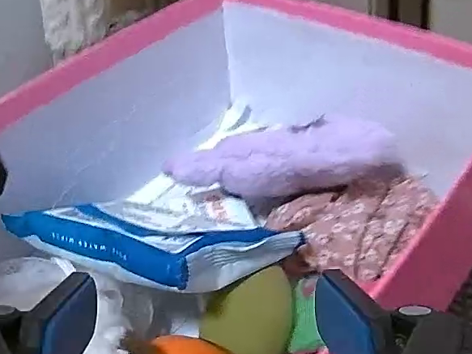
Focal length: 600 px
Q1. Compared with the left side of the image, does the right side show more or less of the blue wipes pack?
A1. less

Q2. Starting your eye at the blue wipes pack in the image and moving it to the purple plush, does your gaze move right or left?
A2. right

